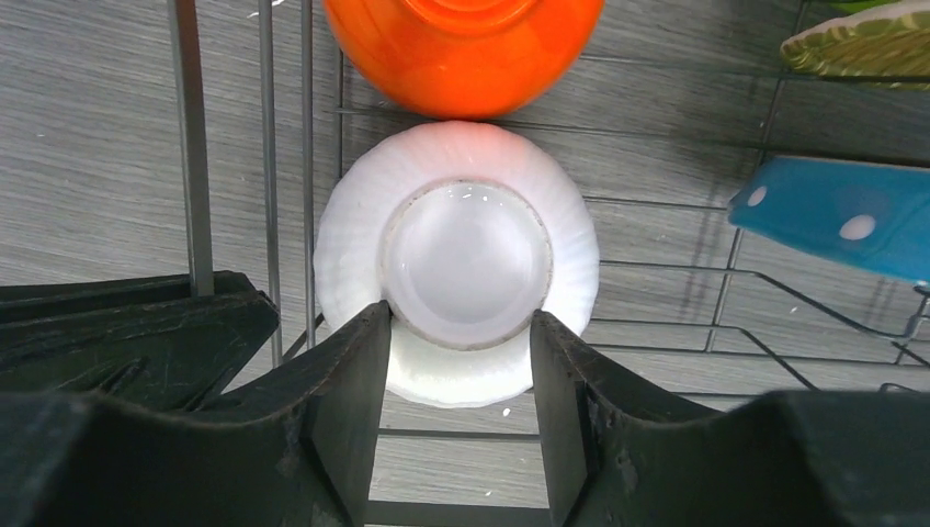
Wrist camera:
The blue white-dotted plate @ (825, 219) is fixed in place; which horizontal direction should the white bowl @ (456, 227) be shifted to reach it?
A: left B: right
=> B
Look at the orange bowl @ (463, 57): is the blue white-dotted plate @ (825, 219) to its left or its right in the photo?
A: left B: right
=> B
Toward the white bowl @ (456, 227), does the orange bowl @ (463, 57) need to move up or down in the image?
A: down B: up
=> A
